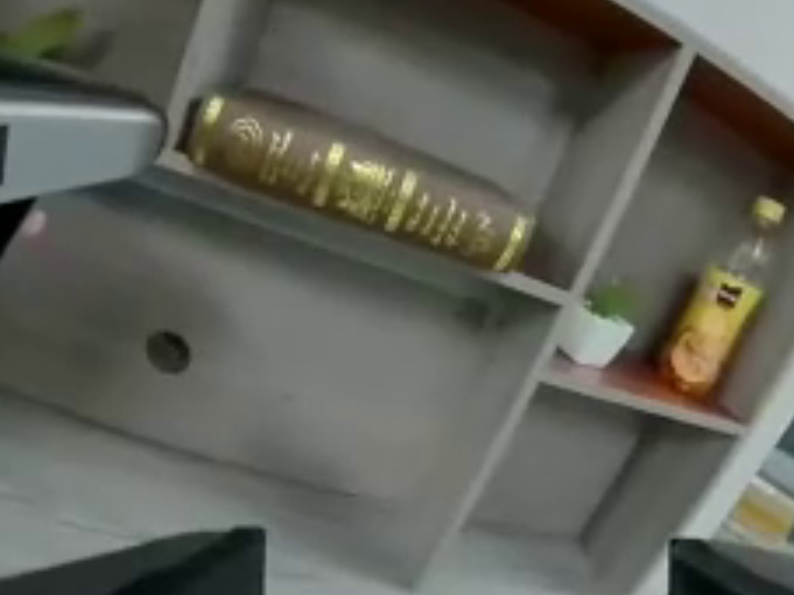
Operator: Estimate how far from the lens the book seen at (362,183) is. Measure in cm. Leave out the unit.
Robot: 31.3
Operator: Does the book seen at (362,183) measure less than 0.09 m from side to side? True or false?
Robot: True
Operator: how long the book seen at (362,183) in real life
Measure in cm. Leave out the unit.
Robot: 22.7
